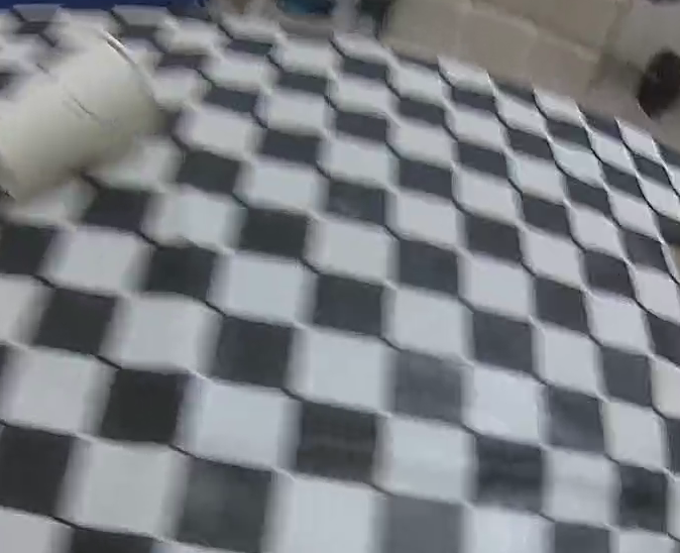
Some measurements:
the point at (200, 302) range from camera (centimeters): 30.4
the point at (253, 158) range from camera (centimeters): 38.0
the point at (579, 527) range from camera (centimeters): 27.9
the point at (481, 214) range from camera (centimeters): 39.9
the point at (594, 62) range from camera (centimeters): 107.9
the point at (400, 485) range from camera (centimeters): 26.9
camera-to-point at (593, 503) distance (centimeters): 28.9
